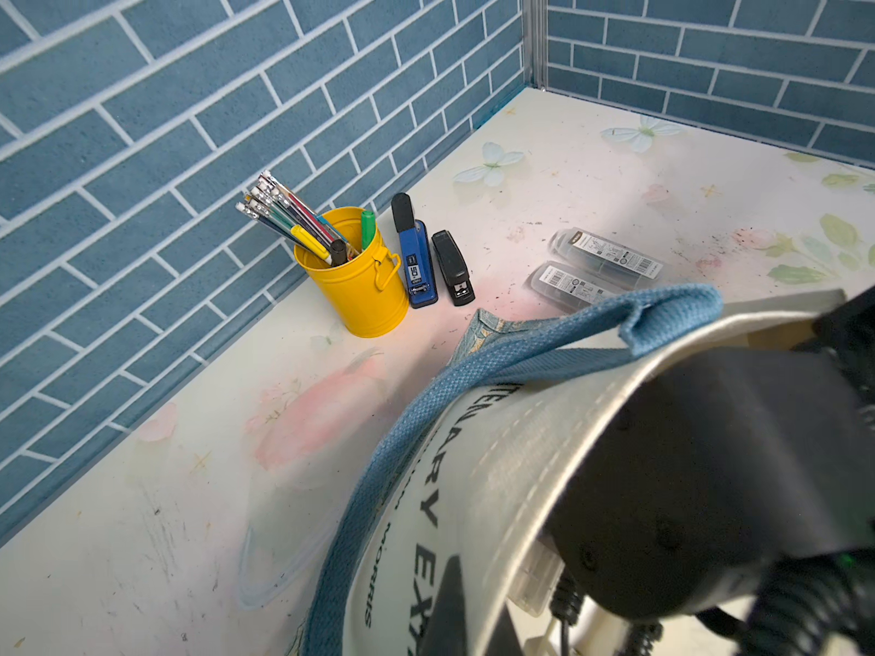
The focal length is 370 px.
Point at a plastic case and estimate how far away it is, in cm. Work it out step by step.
Position in the image: (617, 263)
Endpoints: (553, 238), (655, 280)
Size in the image = √((655 − 553)² + (280 − 238)²) = 110 px
True size ≈ 14.2 cm
Distance = focal length × true size / size in the image = 370 × 14.2 / 110 = 47.8 cm
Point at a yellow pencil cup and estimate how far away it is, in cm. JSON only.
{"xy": [362, 288], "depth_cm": 41.1}
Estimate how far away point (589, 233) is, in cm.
47.9
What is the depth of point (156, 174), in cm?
39.2
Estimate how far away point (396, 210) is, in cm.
50.2
